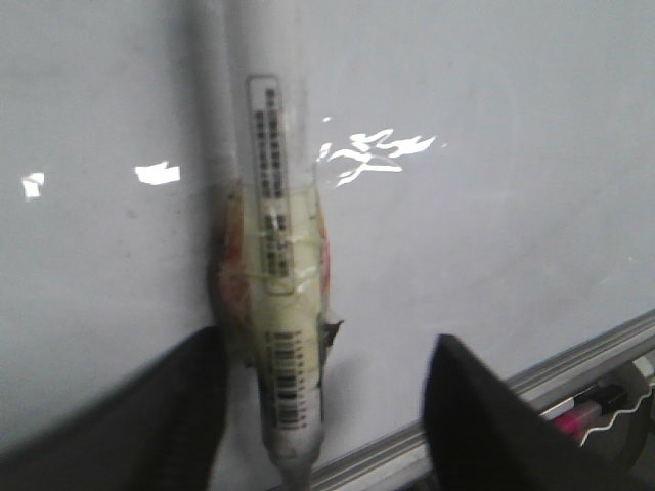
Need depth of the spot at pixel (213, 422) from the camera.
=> about 0.090 metres
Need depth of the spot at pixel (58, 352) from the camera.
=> about 0.100 metres
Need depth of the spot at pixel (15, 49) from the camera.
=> about 0.086 metres
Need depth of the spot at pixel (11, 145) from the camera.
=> about 0.089 metres
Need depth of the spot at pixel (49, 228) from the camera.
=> about 0.095 metres
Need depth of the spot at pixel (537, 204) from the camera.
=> about 0.174 metres
